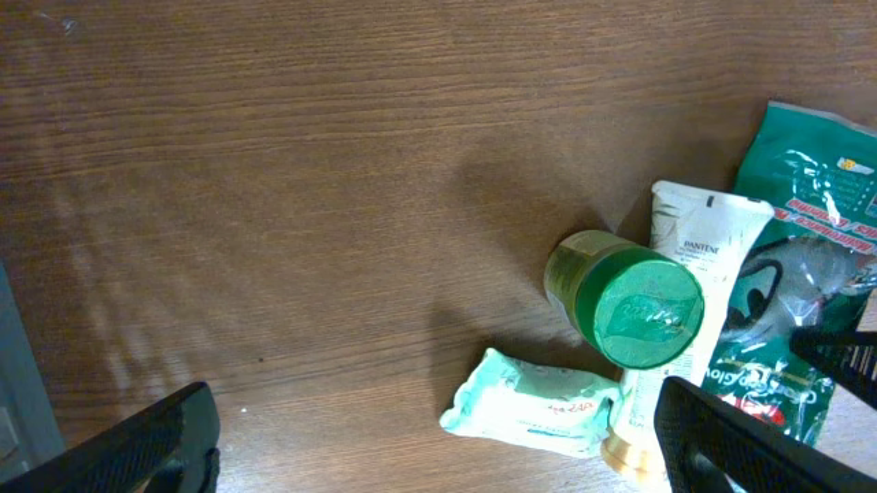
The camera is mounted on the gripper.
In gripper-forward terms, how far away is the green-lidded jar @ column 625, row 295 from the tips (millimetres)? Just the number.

134

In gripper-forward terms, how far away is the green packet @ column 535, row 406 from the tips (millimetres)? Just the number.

152

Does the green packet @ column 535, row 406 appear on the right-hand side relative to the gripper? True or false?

true

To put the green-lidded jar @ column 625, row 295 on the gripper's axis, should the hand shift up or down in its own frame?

down

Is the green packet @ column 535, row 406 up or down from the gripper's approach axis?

down

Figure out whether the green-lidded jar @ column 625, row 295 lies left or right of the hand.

right

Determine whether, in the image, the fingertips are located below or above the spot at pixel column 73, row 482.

above

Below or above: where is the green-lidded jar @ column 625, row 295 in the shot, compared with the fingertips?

above

